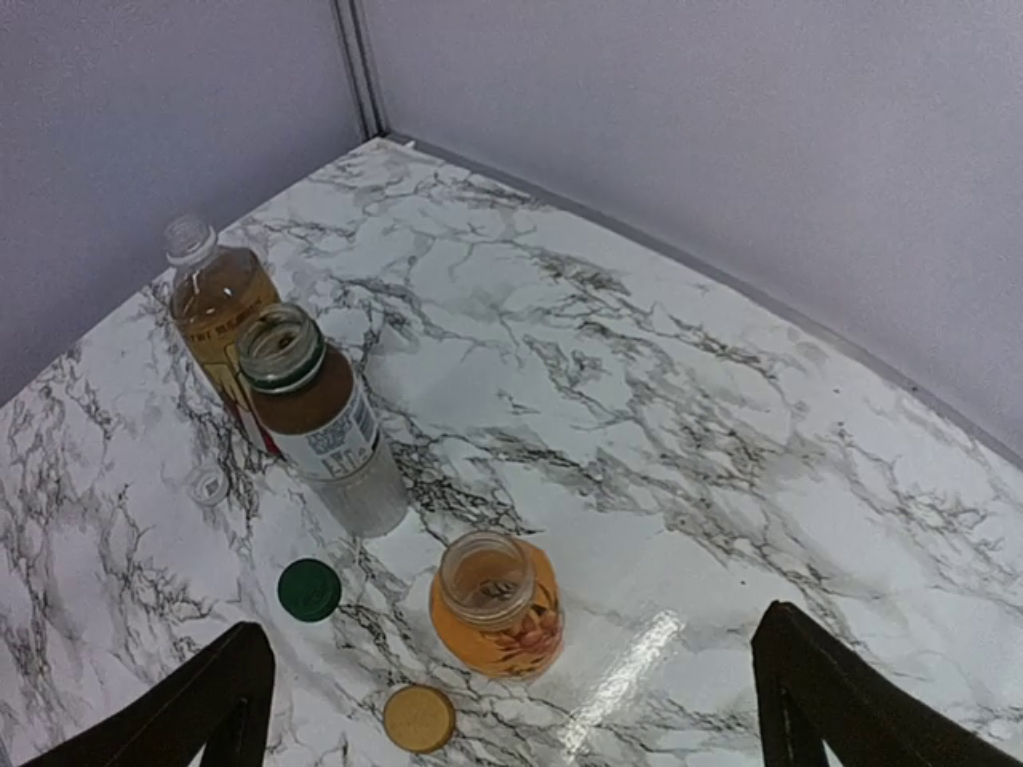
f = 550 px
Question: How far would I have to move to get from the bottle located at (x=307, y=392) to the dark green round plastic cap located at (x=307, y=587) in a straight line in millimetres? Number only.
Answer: 148

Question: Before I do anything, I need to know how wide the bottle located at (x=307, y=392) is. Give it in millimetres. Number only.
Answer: 51

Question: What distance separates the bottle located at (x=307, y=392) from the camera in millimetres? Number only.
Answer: 233

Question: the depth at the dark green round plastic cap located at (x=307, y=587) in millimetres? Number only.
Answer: 310

